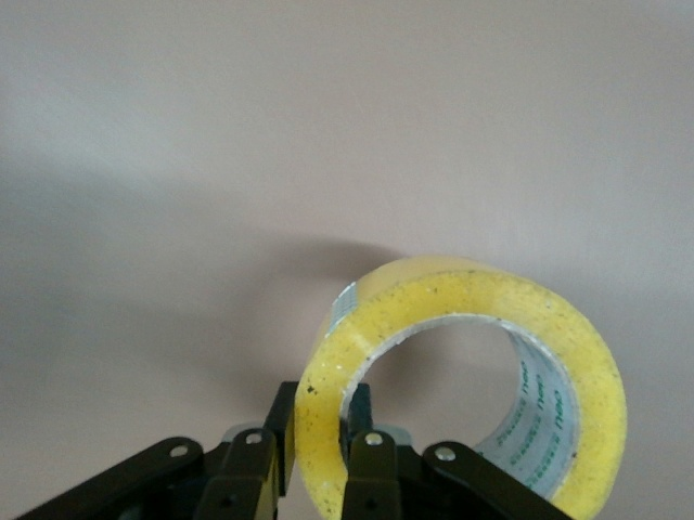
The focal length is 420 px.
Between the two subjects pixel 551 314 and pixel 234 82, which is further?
pixel 234 82

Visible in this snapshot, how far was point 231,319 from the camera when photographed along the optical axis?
23.3 centimetres

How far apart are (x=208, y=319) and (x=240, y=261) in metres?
0.037

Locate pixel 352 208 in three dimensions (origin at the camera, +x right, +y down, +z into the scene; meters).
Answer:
(0.001, -0.031, 0.233)

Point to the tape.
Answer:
(466, 326)

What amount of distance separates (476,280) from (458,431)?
0.511 ft

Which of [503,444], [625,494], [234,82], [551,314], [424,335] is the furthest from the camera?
[625,494]

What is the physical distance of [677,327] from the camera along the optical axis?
0.838 ft

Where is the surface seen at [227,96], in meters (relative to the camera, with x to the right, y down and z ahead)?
(-0.065, -0.089, 0.221)

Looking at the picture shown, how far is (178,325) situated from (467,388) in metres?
0.170

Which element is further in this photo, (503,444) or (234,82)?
(234,82)

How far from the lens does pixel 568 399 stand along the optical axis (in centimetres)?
13.8

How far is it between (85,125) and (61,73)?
1.09 inches

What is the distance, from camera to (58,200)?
220 mm

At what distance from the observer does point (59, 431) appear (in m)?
0.232

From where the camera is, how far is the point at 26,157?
8.52 inches

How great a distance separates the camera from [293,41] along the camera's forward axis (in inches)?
8.72

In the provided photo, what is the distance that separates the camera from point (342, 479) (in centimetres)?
13.7
